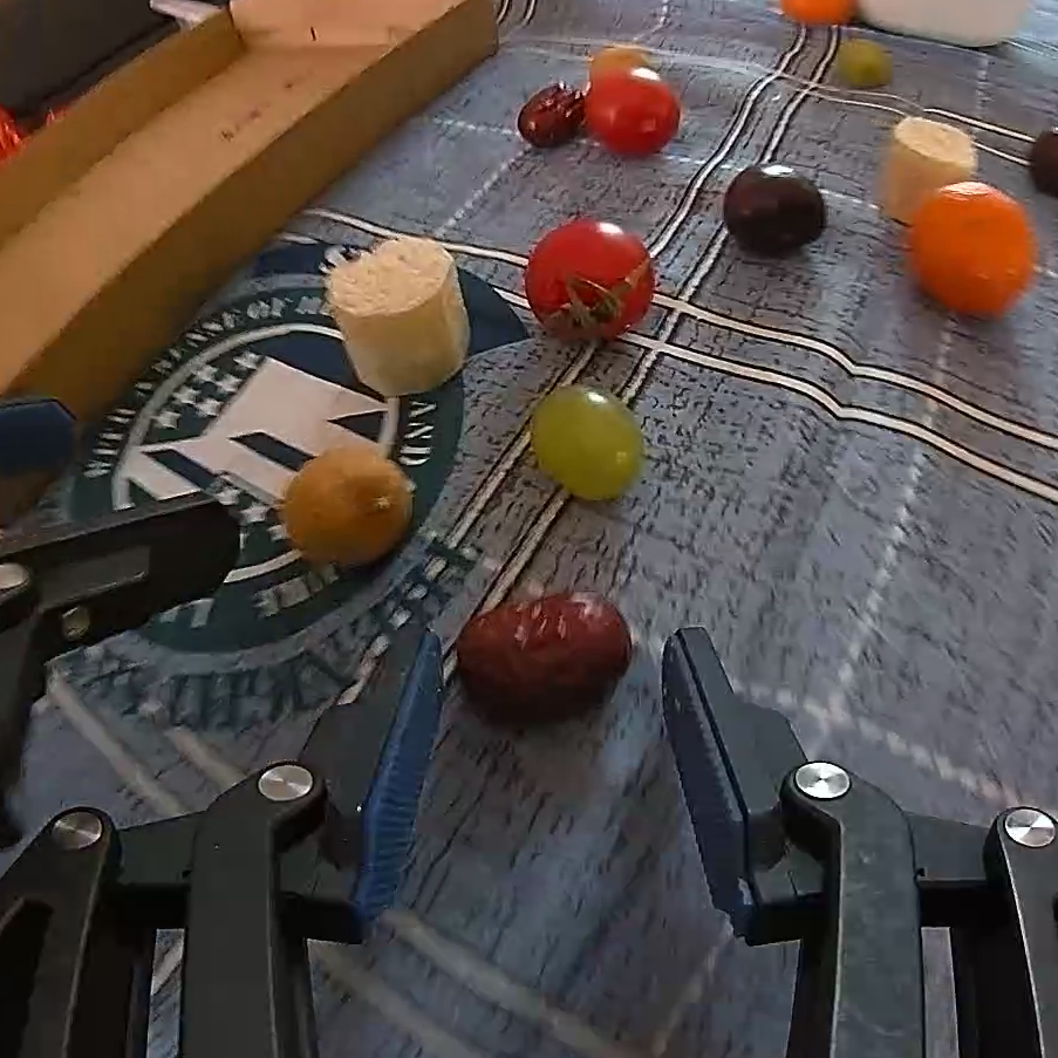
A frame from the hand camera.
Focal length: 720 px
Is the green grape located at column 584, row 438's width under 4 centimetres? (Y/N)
Y.
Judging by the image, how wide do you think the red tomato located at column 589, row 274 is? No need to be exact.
The red tomato located at column 589, row 274: about 3 centimetres.
